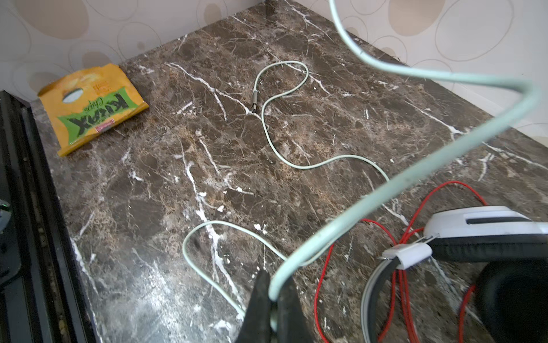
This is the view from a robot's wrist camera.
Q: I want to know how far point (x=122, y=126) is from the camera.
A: about 371mm
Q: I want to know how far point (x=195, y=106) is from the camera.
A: about 394mm
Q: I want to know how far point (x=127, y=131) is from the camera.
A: about 366mm
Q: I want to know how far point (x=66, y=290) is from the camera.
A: about 256mm
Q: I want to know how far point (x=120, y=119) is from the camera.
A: about 356mm
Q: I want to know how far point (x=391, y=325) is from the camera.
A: about 234mm
